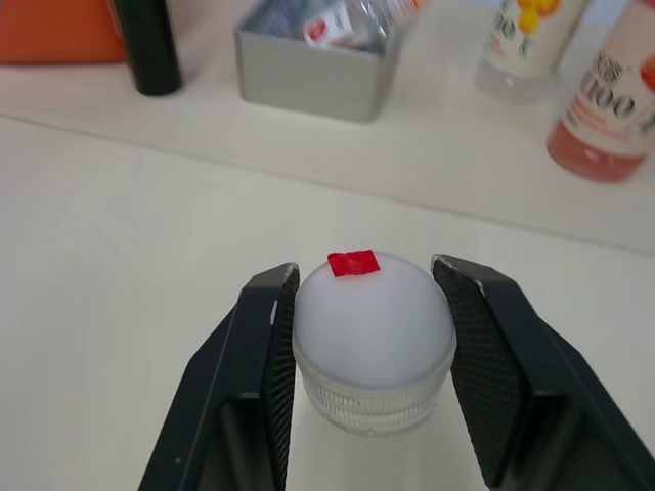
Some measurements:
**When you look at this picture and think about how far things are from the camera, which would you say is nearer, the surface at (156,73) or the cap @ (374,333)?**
the cap @ (374,333)

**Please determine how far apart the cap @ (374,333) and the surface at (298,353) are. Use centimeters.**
1.6 centimeters

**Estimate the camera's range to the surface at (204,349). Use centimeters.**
6.6 centimeters

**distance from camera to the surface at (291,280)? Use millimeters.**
87 millimeters

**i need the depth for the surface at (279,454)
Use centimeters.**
6.5 centimeters

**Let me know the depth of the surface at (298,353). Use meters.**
0.081 meters

